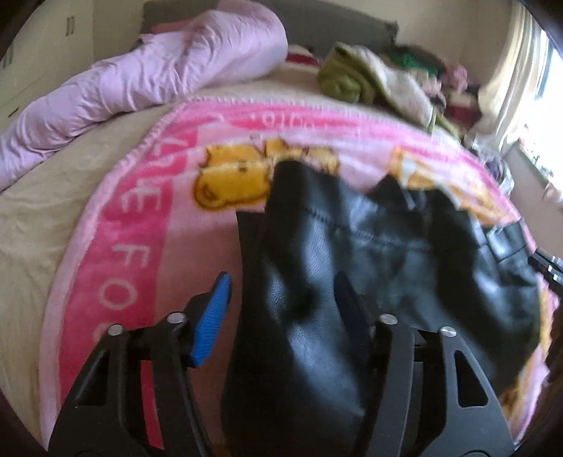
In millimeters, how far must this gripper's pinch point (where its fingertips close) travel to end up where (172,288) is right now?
95

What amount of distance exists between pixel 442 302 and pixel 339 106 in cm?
61.0

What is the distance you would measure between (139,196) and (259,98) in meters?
0.450

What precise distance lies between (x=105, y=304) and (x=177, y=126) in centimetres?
31.4

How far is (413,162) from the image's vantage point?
14.95 inches

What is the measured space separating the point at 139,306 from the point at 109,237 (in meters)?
0.093

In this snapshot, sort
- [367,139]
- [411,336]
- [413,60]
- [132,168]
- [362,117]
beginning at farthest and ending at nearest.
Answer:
[413,60] > [362,117] > [367,139] > [132,168] > [411,336]

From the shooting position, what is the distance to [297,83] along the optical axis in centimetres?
71.9

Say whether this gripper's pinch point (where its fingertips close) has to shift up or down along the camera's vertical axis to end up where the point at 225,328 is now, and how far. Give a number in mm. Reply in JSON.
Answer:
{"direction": "down", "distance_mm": 44}

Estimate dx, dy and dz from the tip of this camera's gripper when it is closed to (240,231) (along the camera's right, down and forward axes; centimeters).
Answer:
(-3.5, -2.8, 5.2)

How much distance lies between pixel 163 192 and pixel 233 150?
120mm

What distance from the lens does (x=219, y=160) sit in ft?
0.893

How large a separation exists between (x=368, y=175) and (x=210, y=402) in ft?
1.109

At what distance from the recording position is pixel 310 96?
2.013 ft

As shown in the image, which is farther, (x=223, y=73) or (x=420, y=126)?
(x=420, y=126)

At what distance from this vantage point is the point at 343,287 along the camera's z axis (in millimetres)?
103

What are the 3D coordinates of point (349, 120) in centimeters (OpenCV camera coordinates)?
(16.4, -24.9, 46.1)

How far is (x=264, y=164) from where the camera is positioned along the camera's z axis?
270 millimetres

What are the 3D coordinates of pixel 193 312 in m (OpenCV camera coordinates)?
(-0.036, 0.037, 0.079)

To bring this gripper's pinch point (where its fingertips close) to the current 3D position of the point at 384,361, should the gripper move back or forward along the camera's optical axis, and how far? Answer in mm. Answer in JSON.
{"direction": "back", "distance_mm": 75}

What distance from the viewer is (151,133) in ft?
1.049

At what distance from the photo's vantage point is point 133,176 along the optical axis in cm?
22.7

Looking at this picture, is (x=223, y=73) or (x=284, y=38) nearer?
(x=223, y=73)

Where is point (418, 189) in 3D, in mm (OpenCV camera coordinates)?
(225, -57, 302)

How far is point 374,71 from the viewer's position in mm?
571

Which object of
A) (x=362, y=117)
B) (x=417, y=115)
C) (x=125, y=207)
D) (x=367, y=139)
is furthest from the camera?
(x=417, y=115)

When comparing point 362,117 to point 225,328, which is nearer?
point 225,328
